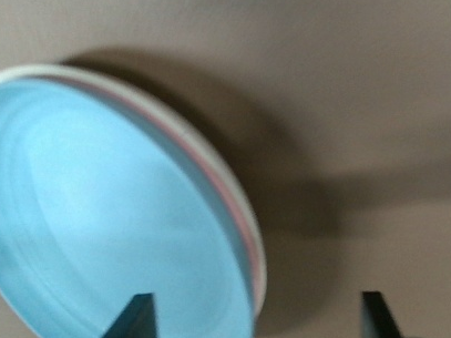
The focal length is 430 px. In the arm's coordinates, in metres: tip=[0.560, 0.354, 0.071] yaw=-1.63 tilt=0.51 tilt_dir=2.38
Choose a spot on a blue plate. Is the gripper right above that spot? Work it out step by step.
Blue plate: at (86, 212)
Where the gripper would land: (309, 203)
Offset right in the image: about -0.124 m
Offset up in the image: about -0.016 m
Image right, in the arm's axes = (cos(yaw), sin(yaw)) = (cos(-1.63), sin(-1.63)) = (-0.059, -0.998)
Image up, in the arm's axes = (-sin(yaw), cos(yaw)) = (0.998, -0.059)
Move = offset right * image right + offset up * image up = -0.124 * (-0.059, -0.998) + (-0.016) * (0.998, -0.059) = (-0.009, 0.125) m
Target = tip + move = (0.560, 0.354) + (-0.009, 0.125) = (0.551, 0.479) m
Distance to move = sqrt((-0.009)^2 + 0.125^2) = 0.125 m
Lined up (within 0.02 m)? 0.125 >= 0.02, so no
